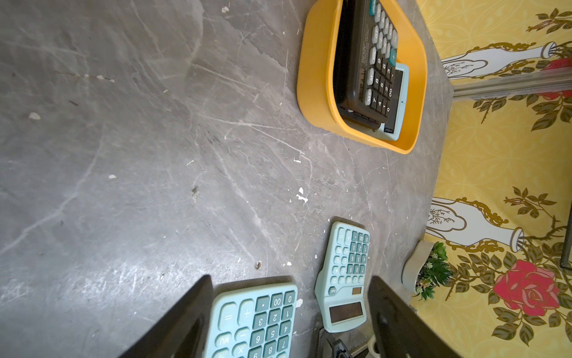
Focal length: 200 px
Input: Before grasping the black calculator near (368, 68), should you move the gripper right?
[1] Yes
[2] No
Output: 1
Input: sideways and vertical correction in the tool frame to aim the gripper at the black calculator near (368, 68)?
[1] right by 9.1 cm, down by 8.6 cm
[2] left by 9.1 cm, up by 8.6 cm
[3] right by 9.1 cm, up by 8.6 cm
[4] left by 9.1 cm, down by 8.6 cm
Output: 3
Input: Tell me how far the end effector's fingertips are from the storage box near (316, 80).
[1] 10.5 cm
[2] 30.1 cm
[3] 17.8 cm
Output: 3
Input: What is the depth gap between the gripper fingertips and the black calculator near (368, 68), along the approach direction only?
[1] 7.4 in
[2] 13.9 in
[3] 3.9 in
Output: 1
